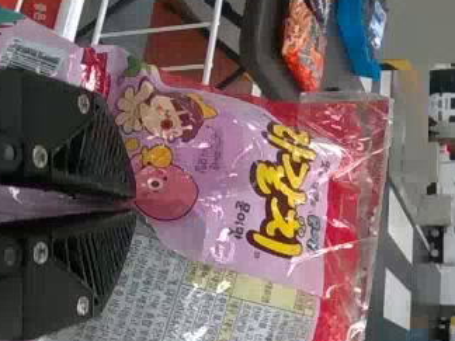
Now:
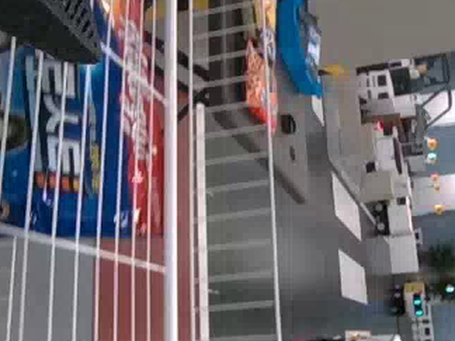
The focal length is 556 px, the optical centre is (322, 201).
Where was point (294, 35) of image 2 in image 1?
[355, 5]
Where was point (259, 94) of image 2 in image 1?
[299, 47]
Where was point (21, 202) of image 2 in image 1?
out of view
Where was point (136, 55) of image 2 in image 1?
out of view
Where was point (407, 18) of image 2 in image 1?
out of view
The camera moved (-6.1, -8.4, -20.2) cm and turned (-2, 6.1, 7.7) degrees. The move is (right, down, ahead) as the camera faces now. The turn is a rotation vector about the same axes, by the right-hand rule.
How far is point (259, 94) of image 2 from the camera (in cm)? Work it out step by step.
Same point in image 1: (299, 47)
Lens distortion: small
Corrected for the turn = (299, 47) rotated by (2, -6.1, -7.7) degrees = (217, 33)
Shift in y = 33 − 94 = -61 px
Pixels from centre = 33 − 201 = -168 px
Depth = (focal length × move down − pixels from centre × move ahead) / shift = (556 × (-8.4) − (-168) × (-20.2)) / (-61) = (-4670.4 − 3393.6) / (-61) = -8064 / (-61) = 132.2 cm
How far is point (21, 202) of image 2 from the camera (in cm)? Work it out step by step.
Same point in image 1: out of view, so can't triangulate
Depth ≈ 42.4 cm
